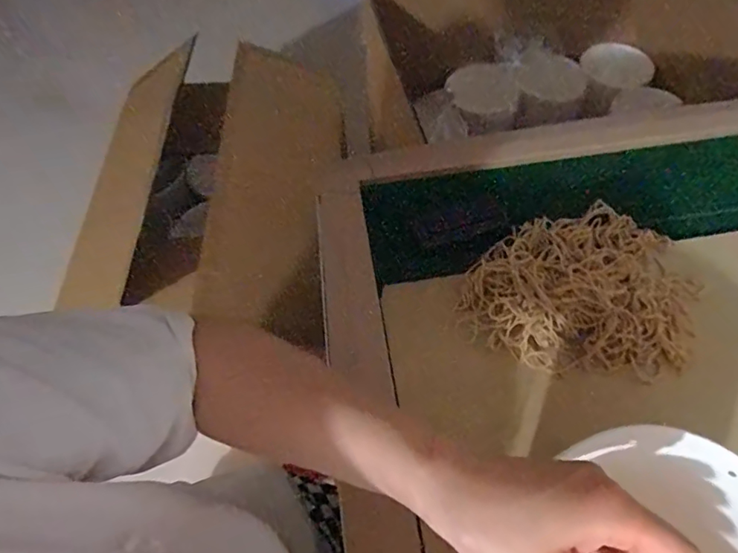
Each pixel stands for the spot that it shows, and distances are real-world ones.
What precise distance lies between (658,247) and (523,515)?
381mm

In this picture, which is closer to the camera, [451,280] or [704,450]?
[704,450]

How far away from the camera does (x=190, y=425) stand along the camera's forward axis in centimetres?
32.2

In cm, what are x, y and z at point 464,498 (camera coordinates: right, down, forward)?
(4.4, 10.1, 22.2)

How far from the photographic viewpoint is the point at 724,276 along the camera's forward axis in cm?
47.1

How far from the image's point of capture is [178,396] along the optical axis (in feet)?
1.004

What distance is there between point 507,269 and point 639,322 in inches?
4.88

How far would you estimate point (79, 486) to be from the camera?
9.54 inches

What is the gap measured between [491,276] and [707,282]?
220mm

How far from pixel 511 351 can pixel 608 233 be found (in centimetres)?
16.8

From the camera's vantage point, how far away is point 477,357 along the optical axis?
0.450 meters

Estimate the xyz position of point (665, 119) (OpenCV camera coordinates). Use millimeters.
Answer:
(356, -189, 575)

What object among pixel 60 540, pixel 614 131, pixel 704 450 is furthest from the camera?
pixel 614 131

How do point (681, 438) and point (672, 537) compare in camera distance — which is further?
point (681, 438)

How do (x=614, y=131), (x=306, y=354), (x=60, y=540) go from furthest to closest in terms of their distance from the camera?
(x=614, y=131)
(x=306, y=354)
(x=60, y=540)

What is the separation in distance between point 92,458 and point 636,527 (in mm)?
256

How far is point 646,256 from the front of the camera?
1.575 ft

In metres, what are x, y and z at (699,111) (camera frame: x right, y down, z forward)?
(0.406, -0.202, 0.586)

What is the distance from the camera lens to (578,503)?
0.207m

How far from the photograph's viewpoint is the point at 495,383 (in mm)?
444

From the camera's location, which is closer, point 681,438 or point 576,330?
point 681,438

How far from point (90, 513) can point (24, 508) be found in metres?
0.035

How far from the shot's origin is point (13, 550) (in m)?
0.204
